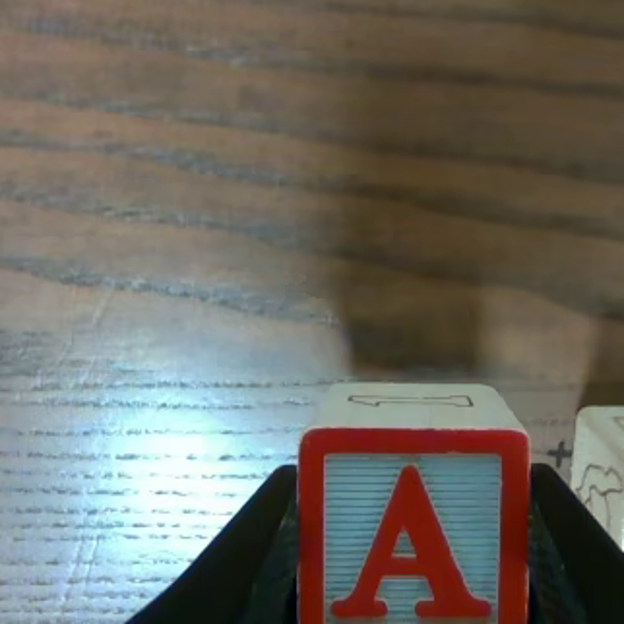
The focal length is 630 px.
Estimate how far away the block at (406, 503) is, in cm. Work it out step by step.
Physical span ≈ 2.9 cm
Opposite edges: (299, 503), (528, 503)
Span in pixels = 528 - 299 = 229 px
Depth = focal length · physical span / span in pixels = 630 · 2.9 / 229 = 8.0 cm
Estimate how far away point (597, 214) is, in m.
0.133
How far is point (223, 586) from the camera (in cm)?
6.0
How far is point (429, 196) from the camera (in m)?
0.130
